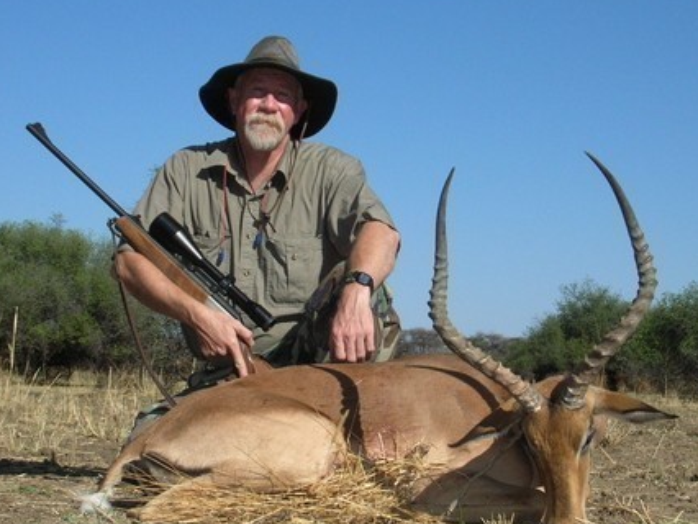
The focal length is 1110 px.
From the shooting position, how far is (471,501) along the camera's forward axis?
4832 mm

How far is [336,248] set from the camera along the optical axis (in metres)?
6.64

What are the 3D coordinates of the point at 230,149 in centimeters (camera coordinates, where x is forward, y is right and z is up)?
(696, -75, 71)

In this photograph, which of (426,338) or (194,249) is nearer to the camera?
(194,249)

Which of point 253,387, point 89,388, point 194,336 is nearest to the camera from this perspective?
point 253,387

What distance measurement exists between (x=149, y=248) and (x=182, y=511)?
6.53ft

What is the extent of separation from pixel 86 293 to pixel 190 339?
2243 centimetres

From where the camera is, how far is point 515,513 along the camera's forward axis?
4735 mm

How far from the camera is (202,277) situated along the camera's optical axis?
6.21 m

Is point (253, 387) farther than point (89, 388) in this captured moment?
No

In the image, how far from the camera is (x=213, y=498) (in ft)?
15.5

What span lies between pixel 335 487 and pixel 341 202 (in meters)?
2.19

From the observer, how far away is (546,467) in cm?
458

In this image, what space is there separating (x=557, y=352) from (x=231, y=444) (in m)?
25.4

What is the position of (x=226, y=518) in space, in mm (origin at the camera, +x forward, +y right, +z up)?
(4550, -503, -1056)

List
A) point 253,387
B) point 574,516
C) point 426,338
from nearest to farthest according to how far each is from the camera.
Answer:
1. point 574,516
2. point 253,387
3. point 426,338

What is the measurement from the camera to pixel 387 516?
4651 millimetres

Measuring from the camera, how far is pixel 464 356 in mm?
4914

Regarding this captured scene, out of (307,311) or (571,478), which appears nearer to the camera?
(571,478)

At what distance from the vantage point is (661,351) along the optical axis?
92.8 ft

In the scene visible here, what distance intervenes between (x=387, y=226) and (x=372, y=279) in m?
0.52

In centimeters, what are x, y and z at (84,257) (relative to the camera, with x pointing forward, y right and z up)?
(3013, -721, 11)

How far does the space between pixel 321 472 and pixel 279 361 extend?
157 centimetres
